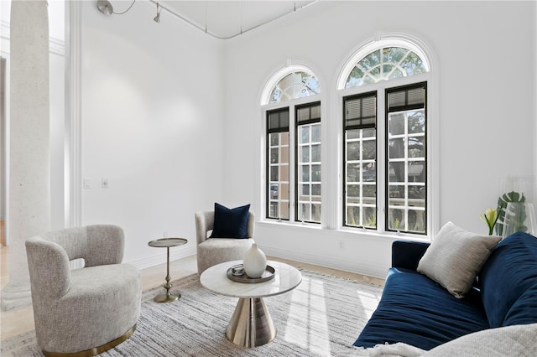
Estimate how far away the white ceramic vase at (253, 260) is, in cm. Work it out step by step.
Opposite edges: (254, 242), (254, 278)
True size ≈ 26.6 cm
Apparent size = 278 - 242 = 36 px
Focal length ≈ 300 px
Depth = focal length · true size / apparent size = 300 · 26.6 / 36 = 221.7 cm
